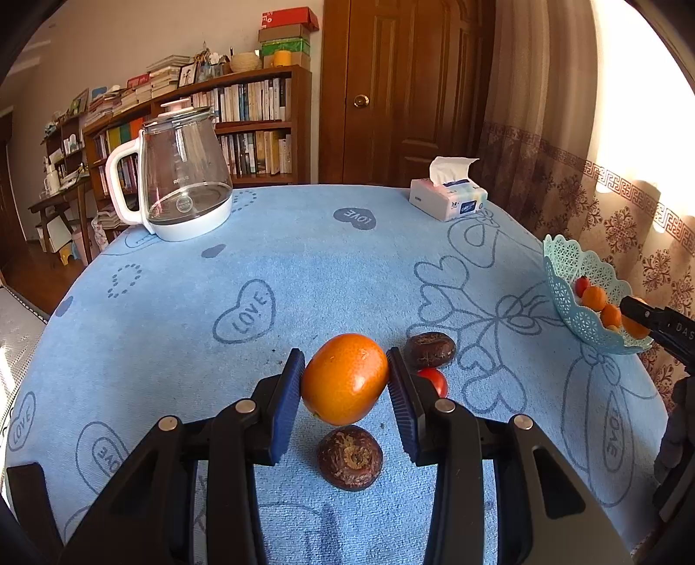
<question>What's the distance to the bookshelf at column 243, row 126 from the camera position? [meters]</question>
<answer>1.000 meters</answer>
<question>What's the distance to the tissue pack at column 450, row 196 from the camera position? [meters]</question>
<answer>0.392 meters</answer>
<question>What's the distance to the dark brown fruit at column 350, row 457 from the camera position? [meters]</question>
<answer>0.130 meters</answer>
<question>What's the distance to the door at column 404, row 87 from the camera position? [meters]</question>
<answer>1.001 meters</answer>
